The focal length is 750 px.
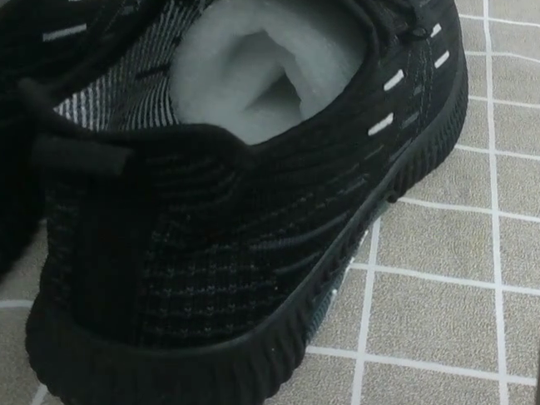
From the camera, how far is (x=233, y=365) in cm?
21.6

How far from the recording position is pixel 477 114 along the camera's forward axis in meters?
0.358

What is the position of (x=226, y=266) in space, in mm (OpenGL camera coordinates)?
(-12, -18, -214)

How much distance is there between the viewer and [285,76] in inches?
10.94

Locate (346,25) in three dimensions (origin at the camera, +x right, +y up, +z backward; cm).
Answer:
(2.6, 6.1, -25.9)

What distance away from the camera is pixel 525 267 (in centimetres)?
28.2

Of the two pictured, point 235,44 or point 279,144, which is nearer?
point 279,144

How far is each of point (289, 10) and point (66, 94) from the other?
8.0 cm

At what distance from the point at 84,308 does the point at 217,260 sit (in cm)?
3.8

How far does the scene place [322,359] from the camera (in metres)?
0.255

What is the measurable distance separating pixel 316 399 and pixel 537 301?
91 mm

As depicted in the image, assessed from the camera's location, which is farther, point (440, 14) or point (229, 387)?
point (440, 14)

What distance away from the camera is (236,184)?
0.207m

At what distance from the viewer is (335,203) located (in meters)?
0.235

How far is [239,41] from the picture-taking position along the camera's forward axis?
27.4cm

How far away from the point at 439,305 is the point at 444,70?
3.80 inches

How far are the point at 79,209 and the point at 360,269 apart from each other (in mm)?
118

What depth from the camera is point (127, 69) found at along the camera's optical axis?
0.287 m

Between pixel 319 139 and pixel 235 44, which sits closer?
pixel 319 139

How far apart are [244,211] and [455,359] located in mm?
95

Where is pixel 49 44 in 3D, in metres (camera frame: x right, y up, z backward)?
(-0.074, 0.054, -0.267)
